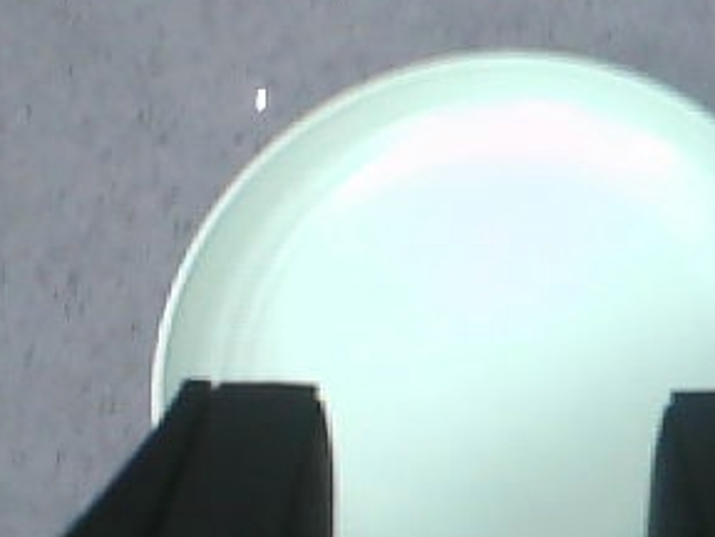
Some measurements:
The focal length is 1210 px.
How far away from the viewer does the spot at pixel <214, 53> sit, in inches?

It's about 17.8 inches away.

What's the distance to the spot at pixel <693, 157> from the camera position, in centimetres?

36.9 centimetres.

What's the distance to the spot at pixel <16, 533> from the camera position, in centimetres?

Roughly 39.4 centimetres from the viewpoint.

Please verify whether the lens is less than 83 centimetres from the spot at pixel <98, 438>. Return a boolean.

True

